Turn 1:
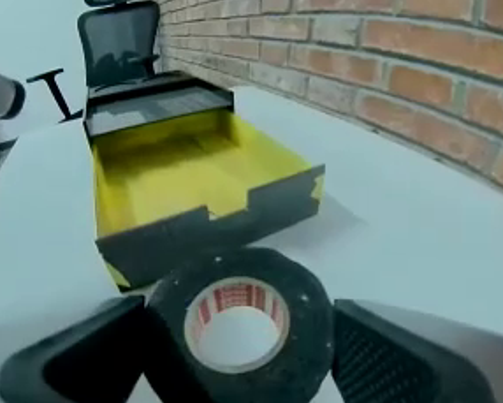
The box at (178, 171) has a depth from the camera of 319 mm.
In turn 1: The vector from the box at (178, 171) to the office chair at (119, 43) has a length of 1403 mm.
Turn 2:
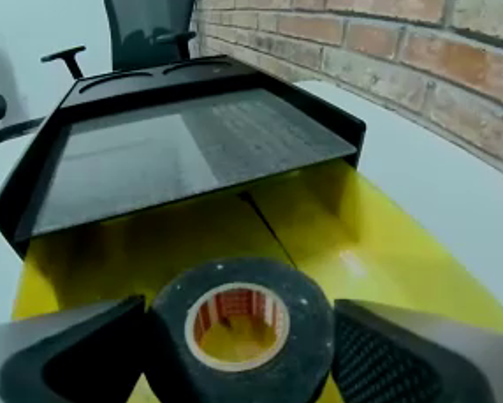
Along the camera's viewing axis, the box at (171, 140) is 172 mm out.
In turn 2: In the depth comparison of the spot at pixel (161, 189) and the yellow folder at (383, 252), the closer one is the spot at pixel (161, 189).
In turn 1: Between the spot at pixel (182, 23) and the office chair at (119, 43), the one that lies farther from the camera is the office chair at (119, 43).
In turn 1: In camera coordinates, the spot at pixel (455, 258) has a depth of 207 mm.
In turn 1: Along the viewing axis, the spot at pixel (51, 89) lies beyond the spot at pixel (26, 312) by 929 mm.
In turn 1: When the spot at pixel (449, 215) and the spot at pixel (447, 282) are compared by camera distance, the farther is the spot at pixel (449, 215).
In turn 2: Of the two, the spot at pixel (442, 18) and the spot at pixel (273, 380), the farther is the spot at pixel (442, 18).
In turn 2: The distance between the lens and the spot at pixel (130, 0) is 1007 mm.
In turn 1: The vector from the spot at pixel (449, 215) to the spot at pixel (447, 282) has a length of 95 mm.
